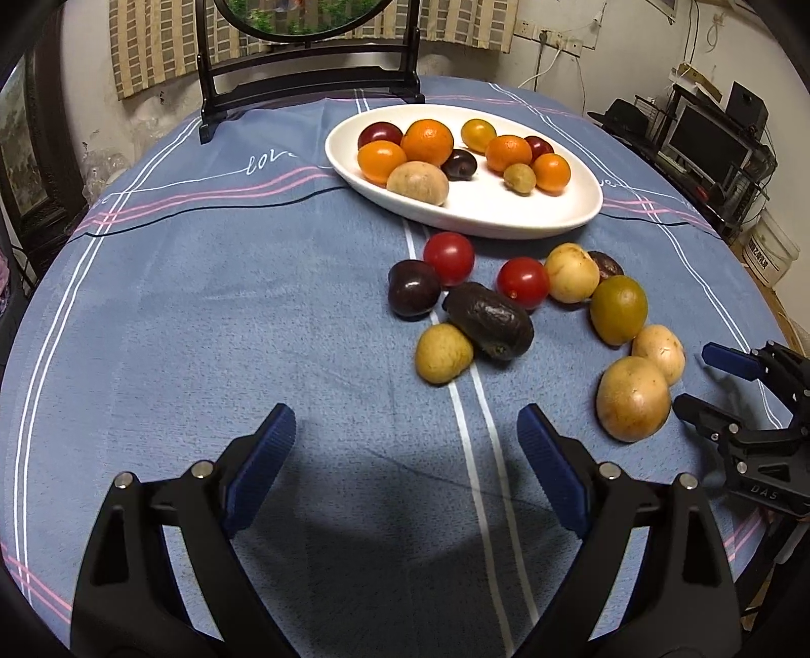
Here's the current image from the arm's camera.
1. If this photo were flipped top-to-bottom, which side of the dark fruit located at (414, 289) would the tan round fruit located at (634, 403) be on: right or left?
Right.
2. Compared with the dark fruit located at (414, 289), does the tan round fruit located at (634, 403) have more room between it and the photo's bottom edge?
No.
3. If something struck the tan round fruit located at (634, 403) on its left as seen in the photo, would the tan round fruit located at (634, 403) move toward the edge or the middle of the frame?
The edge.
